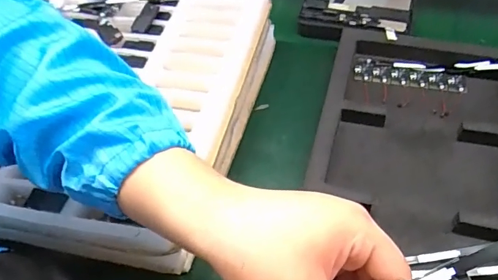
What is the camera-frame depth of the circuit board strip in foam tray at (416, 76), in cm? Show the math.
Edge pixels: (352, 67), (466, 81)
Actual span parallel to the image plane ≈ 14.0 cm
Span in pixels = √((466 − 352)² + (81 − 67)²) = 115 px
Focal length ≈ 420 px
Distance = focal length × actual span / span in pixels = 420 × 14.0 / 115 = 51.1 cm
